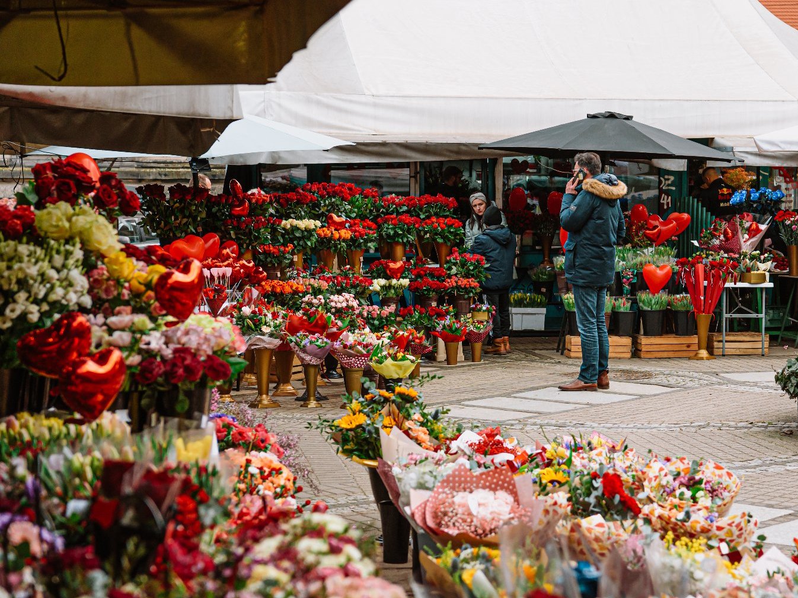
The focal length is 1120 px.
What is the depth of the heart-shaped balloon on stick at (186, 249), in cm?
737.9
